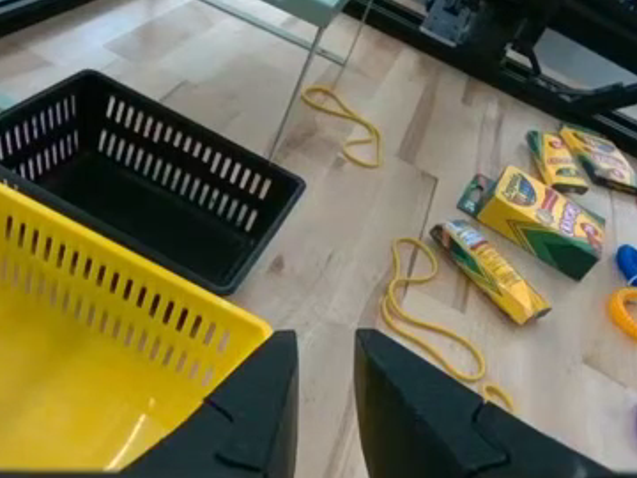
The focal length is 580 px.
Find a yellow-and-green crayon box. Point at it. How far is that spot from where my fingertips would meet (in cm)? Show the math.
Where the fingertips would meet: pixel (330, 350), depth: about 11.0 cm
Yellow-and-green crayon box: pixel (487, 268), depth: about 40.4 cm
Forward = object depth - fingertip depth = 40.4 - 11.0 = 29.4 cm
Right of the fingertips: about 13.8 cm
Down from the fingertips: about -0.6 cm
Total distance = sqrt(forward^2 + right^2 + down^2) = sqrt(29.4^2 + 13.8^2 + (-0.6)^2) = 32.5 cm
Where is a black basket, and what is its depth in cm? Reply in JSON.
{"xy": [89, 147], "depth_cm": 36.2}
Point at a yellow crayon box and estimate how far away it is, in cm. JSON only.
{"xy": [552, 156], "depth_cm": 58.2}
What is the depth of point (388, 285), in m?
0.382
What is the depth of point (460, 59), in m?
0.718
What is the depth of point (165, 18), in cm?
55.8
